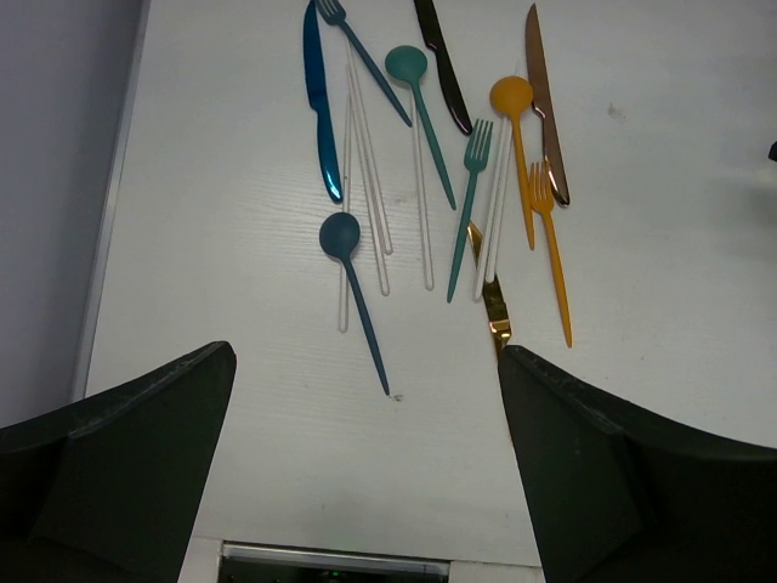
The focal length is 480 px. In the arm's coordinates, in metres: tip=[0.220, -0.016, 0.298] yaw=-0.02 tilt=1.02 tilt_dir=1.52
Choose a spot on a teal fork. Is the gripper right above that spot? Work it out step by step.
Teal fork: pixel (476, 158)
Spot straight below the gripper: (366, 362)
Offset right in the image ≈ 0.104 m
Offset up in the image ≈ 0.195 m
Image right, in the arm's axes = (cos(yaw), sin(yaw)) = (cos(-0.02), sin(-0.02)) = (1.000, -0.020)
Image up, in the arm's axes = (-sin(yaw), cos(yaw)) = (0.020, 1.000)
Move = offset right × image right + offset up × image up = 0.104 × (1.000, -0.020) + 0.195 × (0.020, 1.000) = (0.108, 0.193) m
Goal = tip + move = (0.220, -0.016) + (0.108, 0.193) = (0.328, 0.177) m
Length of the move = √(0.108² + 0.193²) = 0.221 m
Lined up (within 0.02 m)? 0.221 ≥ 0.02, so no
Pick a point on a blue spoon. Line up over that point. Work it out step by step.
Blue spoon: pixel (338, 236)
Spot straight below the gripper: (366, 362)
Offset right in the image ≈ -0.027 m
Offset up in the image ≈ 0.113 m
Image right, in the arm's axes = (cos(yaw), sin(yaw)) = (cos(-0.02), sin(-0.02)) = (1.000, -0.020)
Image up, in the arm's axes = (-sin(yaw), cos(yaw)) = (0.020, 1.000)
Move = offset right × image right + offset up × image up = -0.027 × (1.000, -0.020) + 0.113 × (0.020, 1.000) = (-0.025, 0.114) m
Goal = tip + move = (0.220, -0.016) + (-0.025, 0.114) = (0.195, 0.098) m
Length of the move = √((-0.025)² + 0.114²) = 0.117 m
Already lined up (within 0.02 m)? 0.117 ≥ 0.02, so no
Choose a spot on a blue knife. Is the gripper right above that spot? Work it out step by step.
Blue knife: pixel (311, 39)
Spot straight below the gripper: (366, 362)
Offset right in the image ≈ -0.057 m
Offset up in the image ≈ 0.317 m
Image right, in the arm's axes = (cos(yaw), sin(yaw)) = (cos(-0.02), sin(-0.02)) = (1.000, -0.020)
Image up, in the arm's axes = (-sin(yaw), cos(yaw)) = (0.020, 1.000)
Move = offset right × image right + offset up × image up = -0.057 × (1.000, -0.020) + 0.317 × (0.020, 1.000) = (-0.051, 0.318) m
Goal = tip + move = (0.220, -0.016) + (-0.051, 0.318) = (0.169, 0.302) m
Length of the move = √((-0.051)² + 0.318²) = 0.322 m
Lined up (within 0.02 m)? 0.322 ≥ 0.02, so no
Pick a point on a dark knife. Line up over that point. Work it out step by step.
Dark knife: pixel (459, 118)
Spot straight below the gripper: (366, 362)
Offset right in the image ≈ 0.088 m
Offset up in the image ≈ 0.235 m
Image right, in the arm's axes = (cos(yaw), sin(yaw)) = (cos(-0.02), sin(-0.02)) = (1.000, -0.020)
Image up, in the arm's axes = (-sin(yaw), cos(yaw)) = (0.020, 1.000)
Move = offset right × image right + offset up × image up = 0.088 × (1.000, -0.020) + 0.235 × (0.020, 1.000) = (0.093, 0.233) m
Goal = tip + move = (0.220, -0.016) + (0.093, 0.233) = (0.313, 0.217) m
Length of the move = √(0.093² + 0.233²) = 0.251 m
Already lined up (within 0.02 m)? 0.251 ≥ 0.02, so no
